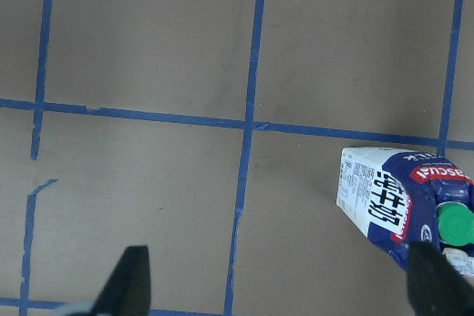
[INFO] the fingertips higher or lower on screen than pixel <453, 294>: higher
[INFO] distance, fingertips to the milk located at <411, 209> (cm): 24.0
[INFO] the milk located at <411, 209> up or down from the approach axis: down
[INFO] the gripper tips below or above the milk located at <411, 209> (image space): below
